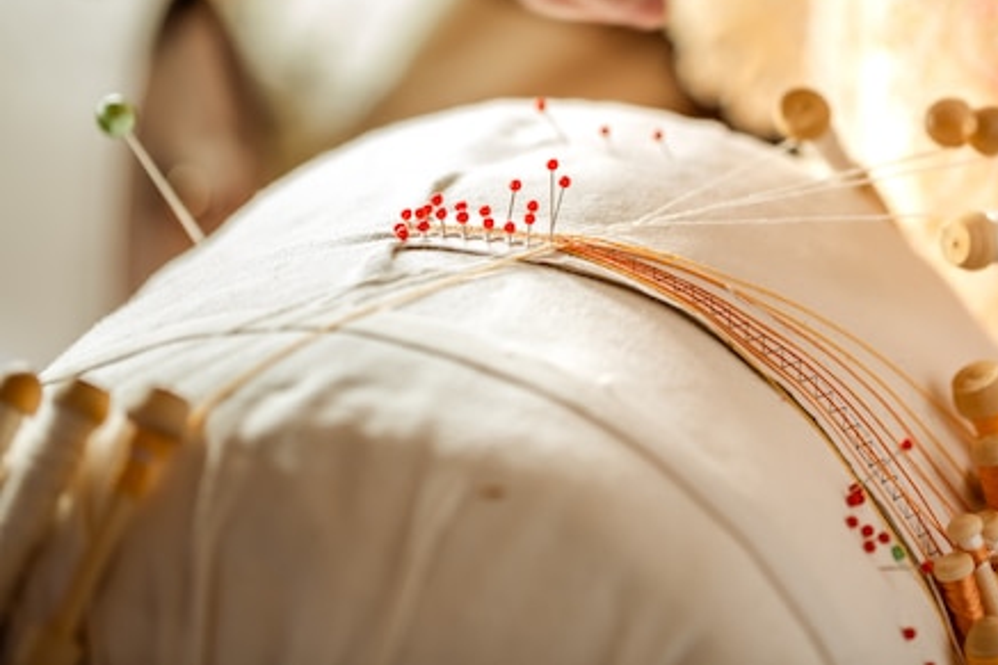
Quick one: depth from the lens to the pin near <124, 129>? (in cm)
52.2cm

